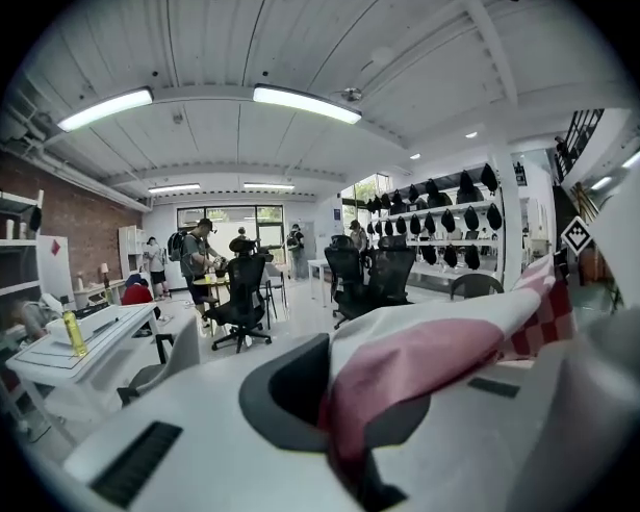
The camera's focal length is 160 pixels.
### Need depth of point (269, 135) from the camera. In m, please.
2.150 meters

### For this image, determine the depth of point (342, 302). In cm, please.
170.8 centimeters

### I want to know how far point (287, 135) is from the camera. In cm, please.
221.1 centimeters

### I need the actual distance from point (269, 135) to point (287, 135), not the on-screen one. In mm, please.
305 millimeters

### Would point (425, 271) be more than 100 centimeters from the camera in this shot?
Yes

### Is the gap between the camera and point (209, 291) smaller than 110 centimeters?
No

